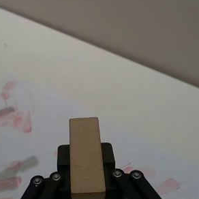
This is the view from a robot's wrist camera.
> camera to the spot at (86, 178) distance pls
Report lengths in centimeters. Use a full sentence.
Seen from the camera, the spot at (86, 178) lies at a depth of 14.3 centimeters.
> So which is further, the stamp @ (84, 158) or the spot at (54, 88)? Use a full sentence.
Between the stamp @ (84, 158) and the spot at (54, 88), the one lying at greater depth is the spot at (54, 88).
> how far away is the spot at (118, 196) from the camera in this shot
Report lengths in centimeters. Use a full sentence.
From the viewpoint of this photo, the spot at (118, 196) is 14.4 centimeters away.
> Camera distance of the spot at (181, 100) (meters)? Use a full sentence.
Measured from the camera, the spot at (181, 100) is 0.357 meters away.
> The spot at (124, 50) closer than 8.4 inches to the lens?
no
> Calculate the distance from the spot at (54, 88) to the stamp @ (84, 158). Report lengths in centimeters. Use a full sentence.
A string stretched from the spot at (54, 88) to the stamp @ (84, 158) would measure 22.5 centimeters.
